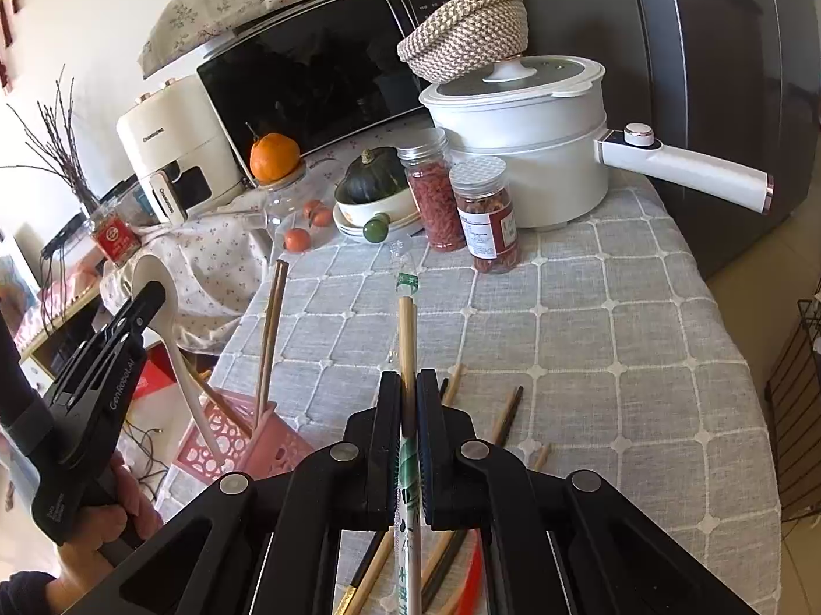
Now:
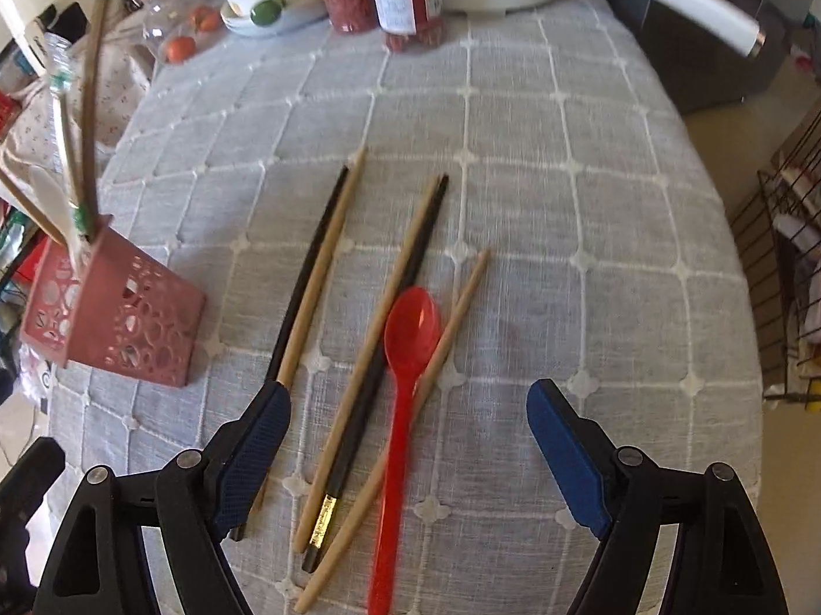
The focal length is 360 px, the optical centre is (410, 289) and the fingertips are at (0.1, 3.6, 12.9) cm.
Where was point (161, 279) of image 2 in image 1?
[302, 449]
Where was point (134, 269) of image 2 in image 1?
[285, 440]
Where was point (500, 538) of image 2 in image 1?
out of view
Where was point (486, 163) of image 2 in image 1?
[551, 375]
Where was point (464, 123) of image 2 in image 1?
[535, 340]
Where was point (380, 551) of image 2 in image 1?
out of view
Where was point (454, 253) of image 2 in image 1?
[524, 447]
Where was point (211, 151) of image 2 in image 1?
[334, 349]
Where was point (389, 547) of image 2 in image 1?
out of view
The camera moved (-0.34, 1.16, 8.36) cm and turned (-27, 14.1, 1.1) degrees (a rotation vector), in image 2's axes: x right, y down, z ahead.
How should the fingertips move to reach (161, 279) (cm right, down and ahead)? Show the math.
Match in image 1: (302, 449)
Lens distortion: too large to triangulate
Estimated depth ≈ 17.0 cm
Right of the camera ≈ -14.2 cm
Down from the camera ≈ -0.6 cm
From the fingertips = (right, down, depth) - fingertips = (-14.2, -0.6, 17.0) - (0.1, 3.6, 12.9) = (-14.3, -4.2, 4.1) cm
Would the fingertips close on that exact spot? no
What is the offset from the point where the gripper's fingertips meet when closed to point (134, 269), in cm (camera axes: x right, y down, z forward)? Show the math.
Match in image 1: (285, 440)
Lens distortion: too large to triangulate
Estimated depth ≈ 14.7 cm
Right of the camera ≈ -14.4 cm
Down from the camera ≈ -1.1 cm
From the fingertips = (right, down, depth) - fingertips = (-14.4, -1.1, 14.7) - (0.1, 3.6, 12.9) = (-14.5, -4.7, 1.8) cm
Would the fingertips close on that exact spot? no
